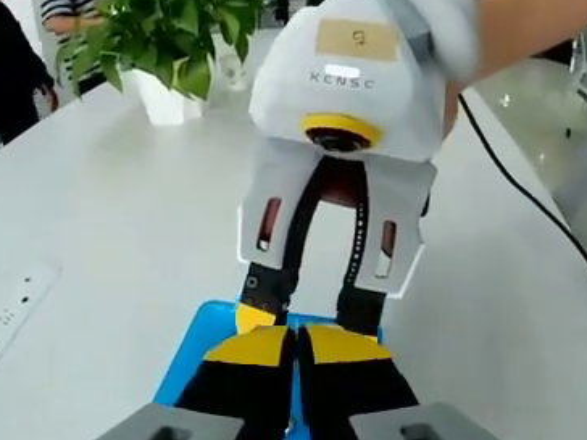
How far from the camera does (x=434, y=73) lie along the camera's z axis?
108 mm

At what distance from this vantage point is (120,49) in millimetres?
452

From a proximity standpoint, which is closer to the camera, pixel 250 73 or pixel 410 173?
pixel 410 173

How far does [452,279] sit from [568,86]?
14.542ft

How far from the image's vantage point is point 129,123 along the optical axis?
65.6 cm

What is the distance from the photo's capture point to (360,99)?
92 millimetres

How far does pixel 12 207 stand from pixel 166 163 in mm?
300

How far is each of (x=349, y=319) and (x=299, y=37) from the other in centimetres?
12.1

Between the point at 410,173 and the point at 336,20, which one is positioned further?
the point at 410,173

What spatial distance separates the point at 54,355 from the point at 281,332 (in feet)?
0.862

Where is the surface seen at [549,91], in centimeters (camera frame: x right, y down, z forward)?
(285.0, -130.6, 278.6)

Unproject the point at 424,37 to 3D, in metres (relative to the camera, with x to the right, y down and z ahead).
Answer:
(0.044, -0.058, 0.094)

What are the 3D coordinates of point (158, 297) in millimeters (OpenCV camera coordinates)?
(-124, 75, 296)

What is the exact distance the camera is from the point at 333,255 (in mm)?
323

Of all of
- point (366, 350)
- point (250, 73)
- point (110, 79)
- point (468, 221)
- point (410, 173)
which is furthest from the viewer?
point (250, 73)

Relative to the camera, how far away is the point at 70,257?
34.0cm

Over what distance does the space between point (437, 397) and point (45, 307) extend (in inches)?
14.36

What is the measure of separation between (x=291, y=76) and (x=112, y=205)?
404 mm

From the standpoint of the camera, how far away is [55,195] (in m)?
0.448

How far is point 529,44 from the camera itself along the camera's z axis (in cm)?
16.9

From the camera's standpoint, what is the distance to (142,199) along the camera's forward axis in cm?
42.3

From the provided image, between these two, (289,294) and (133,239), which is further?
(133,239)

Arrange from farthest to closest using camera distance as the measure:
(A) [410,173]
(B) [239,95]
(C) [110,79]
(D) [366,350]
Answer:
1. (B) [239,95]
2. (C) [110,79]
3. (A) [410,173]
4. (D) [366,350]
